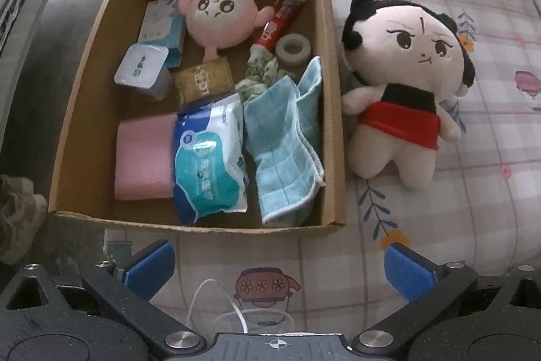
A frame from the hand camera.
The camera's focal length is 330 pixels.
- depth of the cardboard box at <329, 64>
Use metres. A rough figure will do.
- Roughly 0.29 m from the viewpoint.
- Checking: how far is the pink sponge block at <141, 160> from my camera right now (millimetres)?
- Estimated at 355 mm.
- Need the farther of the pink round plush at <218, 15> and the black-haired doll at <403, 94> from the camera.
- the pink round plush
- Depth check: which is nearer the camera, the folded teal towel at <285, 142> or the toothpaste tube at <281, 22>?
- The folded teal towel is closer to the camera.
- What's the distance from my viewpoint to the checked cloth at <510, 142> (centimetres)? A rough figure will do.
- Roughly 37 cm.
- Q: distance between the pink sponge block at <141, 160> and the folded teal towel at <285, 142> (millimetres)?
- I get 166 mm.
